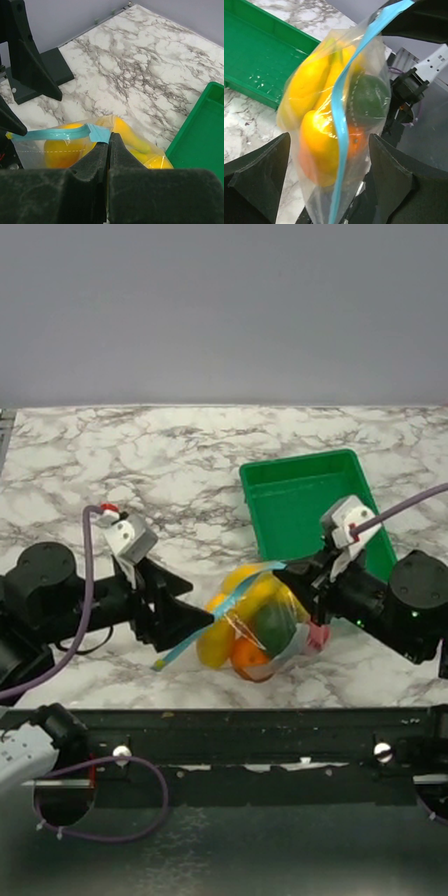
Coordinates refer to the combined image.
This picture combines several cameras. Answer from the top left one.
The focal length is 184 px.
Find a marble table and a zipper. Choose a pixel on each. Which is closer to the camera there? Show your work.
Marble table: at (132, 70), depth ≈ 63.7 cm
Zipper: at (57, 134), depth ≈ 20.8 cm
Compare the depths: 20.8 < 63.7
Closer: zipper
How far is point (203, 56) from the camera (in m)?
0.660
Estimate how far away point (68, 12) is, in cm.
71.6
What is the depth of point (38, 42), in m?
0.709
